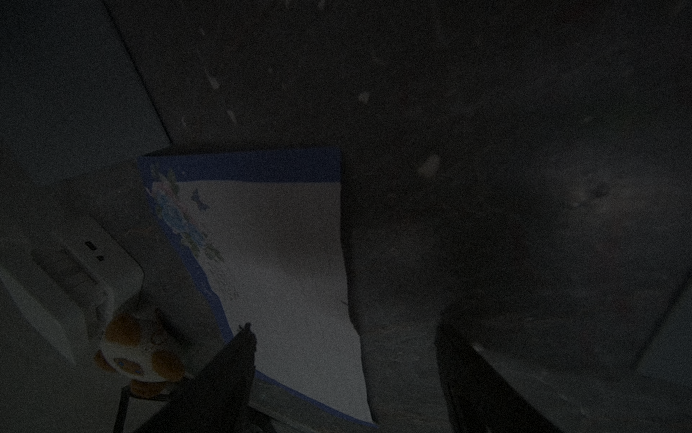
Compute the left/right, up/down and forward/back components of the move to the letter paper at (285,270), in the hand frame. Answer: 3.0 cm to the left / 0.7 cm up / 3.3 cm forward.
